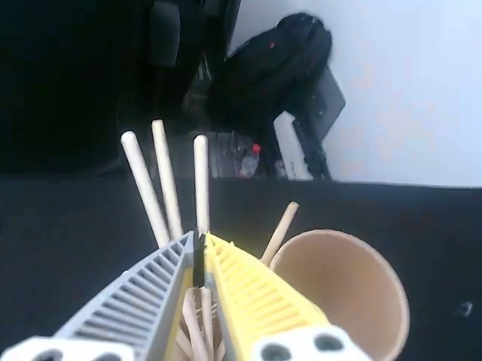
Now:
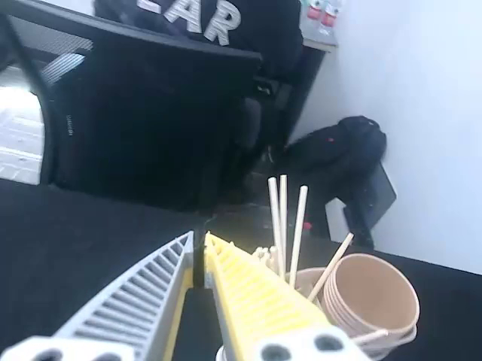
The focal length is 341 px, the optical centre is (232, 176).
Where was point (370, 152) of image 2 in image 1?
[316, 54]
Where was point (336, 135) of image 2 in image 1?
[277, 39]
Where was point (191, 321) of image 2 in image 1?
hidden
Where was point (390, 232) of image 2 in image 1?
[342, 142]
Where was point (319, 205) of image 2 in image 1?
[267, 123]
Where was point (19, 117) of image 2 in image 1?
out of view
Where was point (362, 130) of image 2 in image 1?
[305, 30]
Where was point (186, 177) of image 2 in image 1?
[91, 118]
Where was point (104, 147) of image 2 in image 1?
out of view
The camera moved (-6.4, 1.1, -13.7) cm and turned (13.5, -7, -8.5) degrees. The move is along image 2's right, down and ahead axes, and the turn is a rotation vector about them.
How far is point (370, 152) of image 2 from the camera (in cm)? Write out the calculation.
Match in image 1: (316, 54)
Lens distortion: small
Without the rotation = (316, 54) rotated by (-13.5, 7, 8.5) degrees = (368, 152)
Parallax in x = 368 - 370 = -2 px, too small to triangulate
Estimated depth ≈ 119.0 cm
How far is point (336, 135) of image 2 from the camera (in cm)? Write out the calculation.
Match in image 1: (277, 39)
Lens distortion: small
Without the rotation = (277, 39) rotated by (-13.5, 7, 8.5) degrees = (330, 134)
Parallax in x = 330 - 336 = -6 px, too small to triangulate
Estimated depth ≈ 129.4 cm
